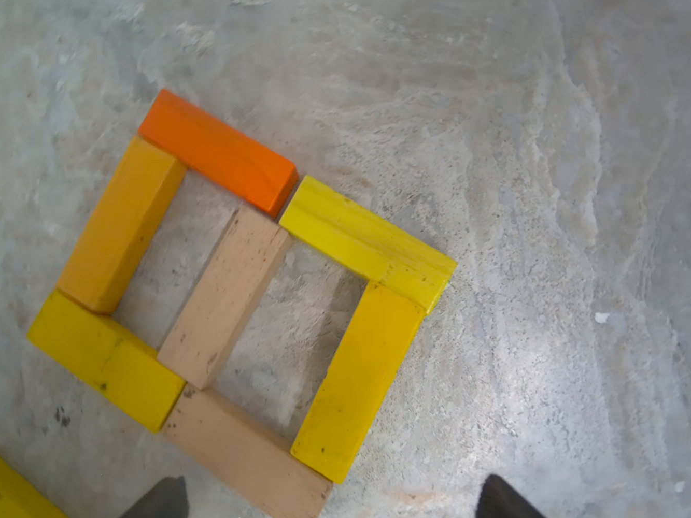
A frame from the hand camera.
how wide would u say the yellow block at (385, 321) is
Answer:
I'd estimate 2.9 cm.
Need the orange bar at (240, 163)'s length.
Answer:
Around 8.9 cm long.
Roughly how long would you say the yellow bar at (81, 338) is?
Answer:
Probably 8.8 cm.
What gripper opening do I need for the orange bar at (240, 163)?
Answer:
2.8 cm, roughly.
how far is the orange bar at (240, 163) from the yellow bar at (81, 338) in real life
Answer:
Just about 12.0 cm.
